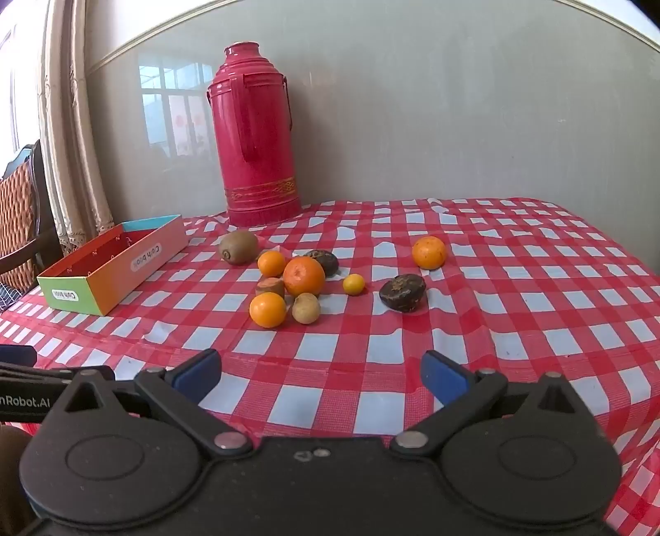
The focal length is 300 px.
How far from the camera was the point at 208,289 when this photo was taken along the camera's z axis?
1.169ft

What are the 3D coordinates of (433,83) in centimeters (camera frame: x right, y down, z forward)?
(22.6, -39.8, 50.3)

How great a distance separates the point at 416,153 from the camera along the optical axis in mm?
579

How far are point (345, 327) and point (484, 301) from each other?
5.41 inches

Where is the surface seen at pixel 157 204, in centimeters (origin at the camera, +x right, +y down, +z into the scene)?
(-44.9, -20.5, 73.8)

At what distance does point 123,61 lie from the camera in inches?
21.80

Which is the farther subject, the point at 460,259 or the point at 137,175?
the point at 137,175

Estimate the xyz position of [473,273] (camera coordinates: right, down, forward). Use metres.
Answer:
(0.168, -0.006, 0.313)

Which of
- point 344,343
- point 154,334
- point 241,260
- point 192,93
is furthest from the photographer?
point 192,93

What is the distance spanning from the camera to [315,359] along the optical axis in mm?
231

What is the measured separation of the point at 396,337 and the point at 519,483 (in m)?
0.204

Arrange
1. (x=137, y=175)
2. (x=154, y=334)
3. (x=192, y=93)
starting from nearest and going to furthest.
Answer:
1. (x=154, y=334)
2. (x=192, y=93)
3. (x=137, y=175)

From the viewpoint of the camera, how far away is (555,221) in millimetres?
433

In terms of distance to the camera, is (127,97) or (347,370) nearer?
(347,370)

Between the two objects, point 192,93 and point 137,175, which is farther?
point 137,175

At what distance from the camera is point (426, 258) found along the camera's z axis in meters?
0.324

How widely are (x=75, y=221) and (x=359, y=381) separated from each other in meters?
0.880

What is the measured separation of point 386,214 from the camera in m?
0.525

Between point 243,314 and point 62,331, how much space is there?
0.871ft

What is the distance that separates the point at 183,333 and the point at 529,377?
0.303m

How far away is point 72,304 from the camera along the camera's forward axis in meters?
0.318

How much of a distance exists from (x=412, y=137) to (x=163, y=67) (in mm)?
637

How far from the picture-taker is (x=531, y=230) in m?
0.397
